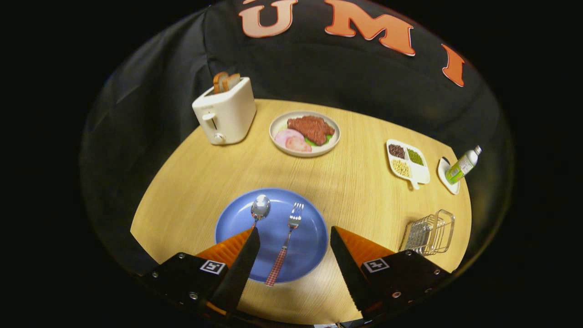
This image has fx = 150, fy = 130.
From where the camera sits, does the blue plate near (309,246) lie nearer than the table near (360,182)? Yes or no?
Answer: Yes.
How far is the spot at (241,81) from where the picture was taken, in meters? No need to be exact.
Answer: It's roughly 0.36 meters from the lens.
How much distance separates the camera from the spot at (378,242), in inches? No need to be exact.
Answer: It's about 9 inches away.
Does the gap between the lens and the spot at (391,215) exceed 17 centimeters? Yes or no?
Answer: Yes.
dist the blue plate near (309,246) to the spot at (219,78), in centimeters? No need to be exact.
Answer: Estimated: 51 centimeters.
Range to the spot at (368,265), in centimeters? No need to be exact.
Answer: 6 centimeters, roughly.
